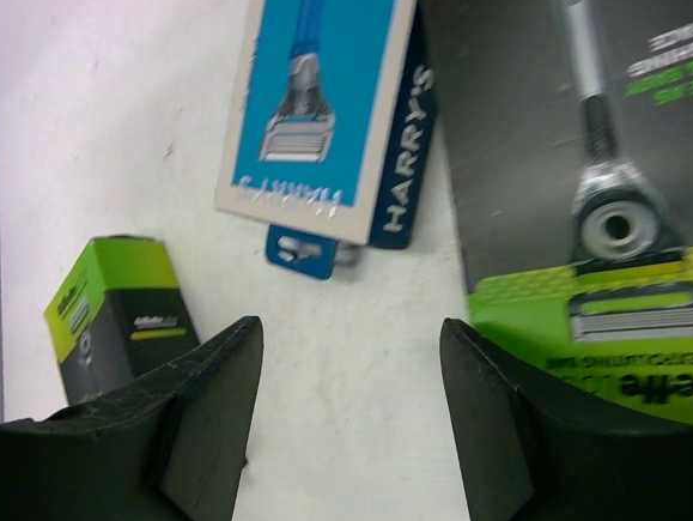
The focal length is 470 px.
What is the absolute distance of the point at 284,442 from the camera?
279mm

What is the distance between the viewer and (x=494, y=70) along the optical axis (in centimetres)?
15.0

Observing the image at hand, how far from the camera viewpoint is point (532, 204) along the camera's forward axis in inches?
5.61

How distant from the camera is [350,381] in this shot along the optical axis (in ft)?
0.819

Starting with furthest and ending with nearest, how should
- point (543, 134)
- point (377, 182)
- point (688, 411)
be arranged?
point (377, 182), point (543, 134), point (688, 411)

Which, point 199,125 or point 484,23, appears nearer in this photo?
point 484,23

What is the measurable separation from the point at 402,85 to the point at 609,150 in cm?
9.5

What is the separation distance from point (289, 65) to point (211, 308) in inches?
6.75

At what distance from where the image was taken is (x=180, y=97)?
14.20 inches

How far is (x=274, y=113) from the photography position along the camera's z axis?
24.5 cm

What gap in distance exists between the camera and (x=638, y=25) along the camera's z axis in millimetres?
126

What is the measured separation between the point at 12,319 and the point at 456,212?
61.6 centimetres

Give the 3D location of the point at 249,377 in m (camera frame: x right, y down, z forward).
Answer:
(-0.028, 0.034, 0.136)

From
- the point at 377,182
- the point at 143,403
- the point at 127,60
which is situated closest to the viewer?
the point at 143,403

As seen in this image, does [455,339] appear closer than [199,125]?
Yes

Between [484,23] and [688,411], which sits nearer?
[688,411]

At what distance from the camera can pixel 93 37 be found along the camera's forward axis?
45.8 cm

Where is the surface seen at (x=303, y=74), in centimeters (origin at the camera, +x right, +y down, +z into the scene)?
(-2.1, -9.2, 23.3)

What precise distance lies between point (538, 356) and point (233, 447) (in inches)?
3.62

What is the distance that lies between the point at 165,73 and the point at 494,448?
0.380m

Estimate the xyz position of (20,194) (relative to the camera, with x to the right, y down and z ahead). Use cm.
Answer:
(-39.4, -8.0, 56.9)

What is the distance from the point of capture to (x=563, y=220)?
13.7cm
